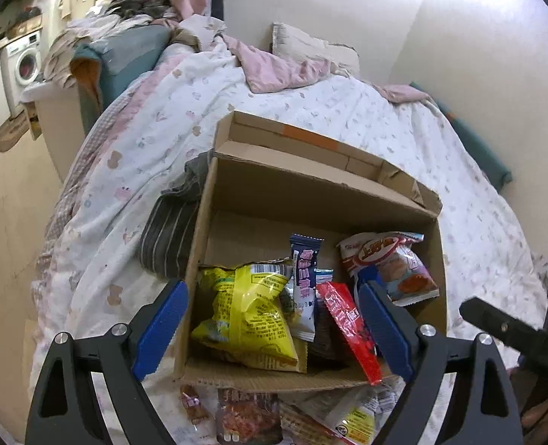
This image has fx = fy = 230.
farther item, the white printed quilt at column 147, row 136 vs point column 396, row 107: point column 396, row 107
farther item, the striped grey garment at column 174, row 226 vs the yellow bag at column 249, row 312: the striped grey garment
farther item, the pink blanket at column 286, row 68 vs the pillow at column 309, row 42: the pillow
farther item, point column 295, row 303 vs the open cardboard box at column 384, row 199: the open cardboard box at column 384, row 199
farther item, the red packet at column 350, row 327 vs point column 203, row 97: point column 203, row 97
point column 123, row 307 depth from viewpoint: 20.9cm
